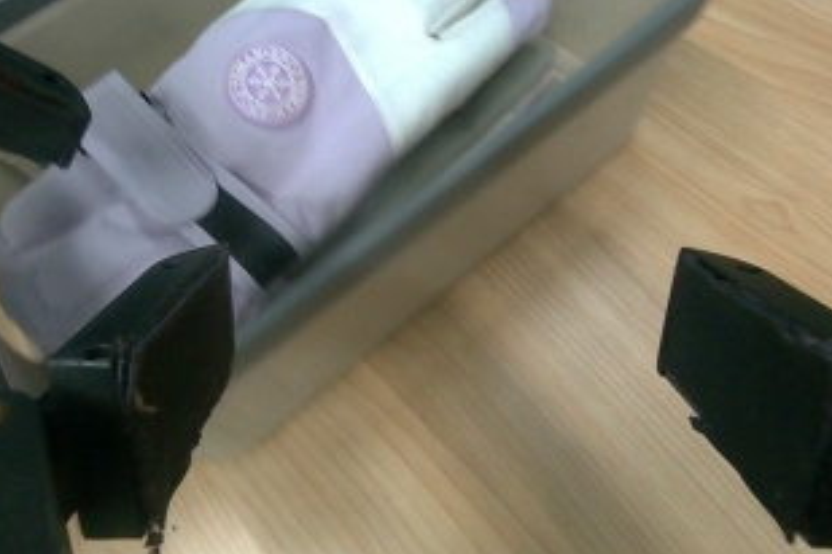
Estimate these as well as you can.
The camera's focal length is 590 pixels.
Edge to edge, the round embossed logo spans 3 cm.
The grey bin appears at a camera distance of 17 cm.
